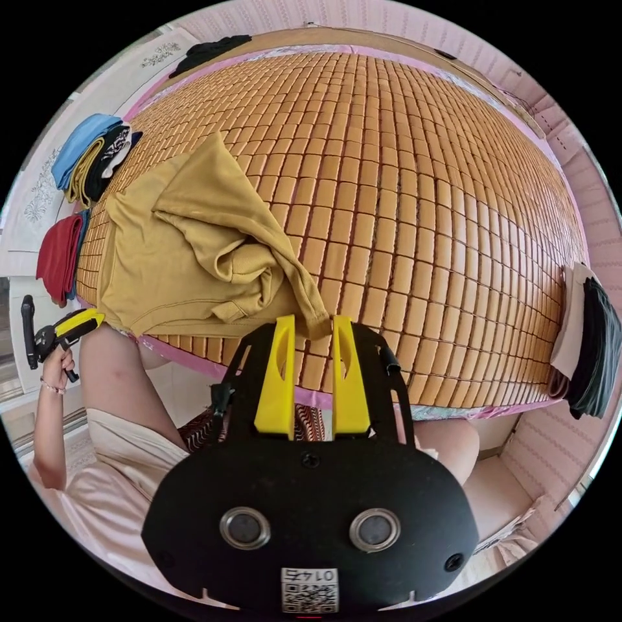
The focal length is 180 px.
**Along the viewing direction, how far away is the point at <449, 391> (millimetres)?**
~217 millimetres

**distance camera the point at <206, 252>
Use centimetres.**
~17.5 centimetres

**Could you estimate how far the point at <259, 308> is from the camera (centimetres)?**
~18.9 centimetres

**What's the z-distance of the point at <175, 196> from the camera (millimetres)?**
~170 millimetres

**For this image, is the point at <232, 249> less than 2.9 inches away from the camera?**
no

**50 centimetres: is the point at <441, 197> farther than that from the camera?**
no

